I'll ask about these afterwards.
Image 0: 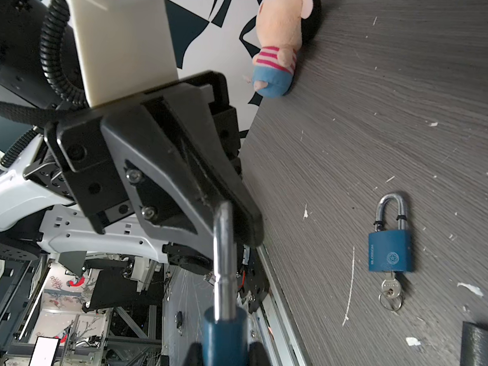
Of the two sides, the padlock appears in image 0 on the right.
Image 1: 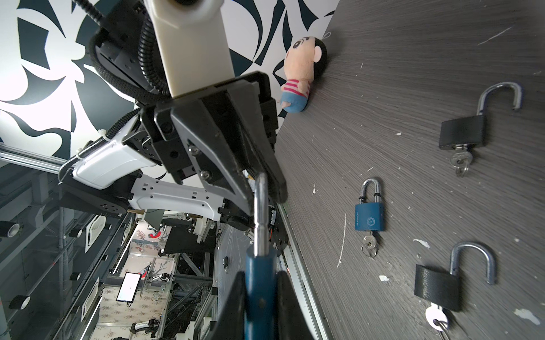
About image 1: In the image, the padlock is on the right.
